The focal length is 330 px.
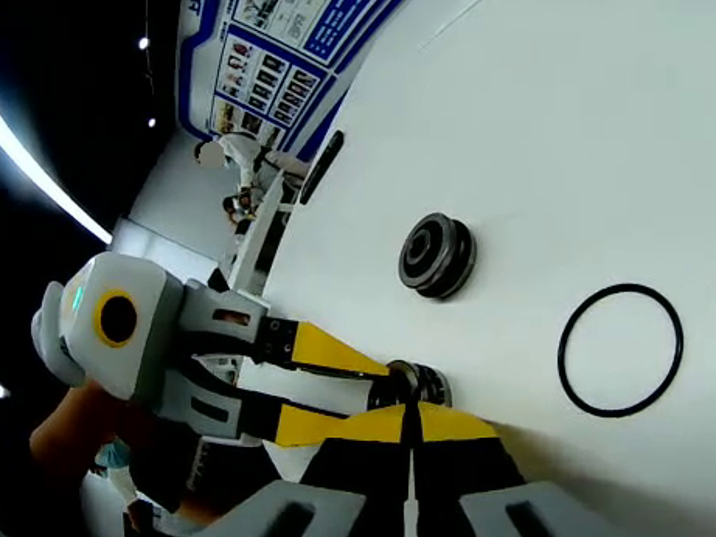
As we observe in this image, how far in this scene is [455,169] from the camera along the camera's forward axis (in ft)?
0.652

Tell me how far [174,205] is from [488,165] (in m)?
4.487

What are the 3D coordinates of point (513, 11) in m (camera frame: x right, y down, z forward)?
(0.132, -0.238, 0.208)

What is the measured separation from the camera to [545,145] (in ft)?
0.432

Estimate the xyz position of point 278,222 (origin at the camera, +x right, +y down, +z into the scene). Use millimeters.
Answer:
(-535, -298, 2147)

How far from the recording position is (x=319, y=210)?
513mm

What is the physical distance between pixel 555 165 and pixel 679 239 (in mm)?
72

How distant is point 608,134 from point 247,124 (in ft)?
12.696

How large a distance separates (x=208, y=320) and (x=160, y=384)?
48 mm

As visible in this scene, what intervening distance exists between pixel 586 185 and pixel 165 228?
4.532 meters

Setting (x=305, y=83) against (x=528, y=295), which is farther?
(x=305, y=83)

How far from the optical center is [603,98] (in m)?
0.104

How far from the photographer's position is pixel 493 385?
4.53 inches

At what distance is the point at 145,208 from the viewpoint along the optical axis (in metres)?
3.670

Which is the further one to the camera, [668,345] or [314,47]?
[314,47]

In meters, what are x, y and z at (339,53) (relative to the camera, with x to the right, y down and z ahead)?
(-0.210, -1.674, 2.191)

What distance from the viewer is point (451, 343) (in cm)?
14.6

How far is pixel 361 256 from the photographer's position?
283 millimetres

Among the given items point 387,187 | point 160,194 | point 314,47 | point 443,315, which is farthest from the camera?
point 160,194

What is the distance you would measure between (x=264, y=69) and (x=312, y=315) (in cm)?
294.7

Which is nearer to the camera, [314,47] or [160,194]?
[314,47]

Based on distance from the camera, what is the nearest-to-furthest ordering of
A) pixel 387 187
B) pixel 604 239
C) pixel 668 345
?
pixel 668 345 → pixel 604 239 → pixel 387 187

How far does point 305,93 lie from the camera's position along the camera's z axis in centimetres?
270.4
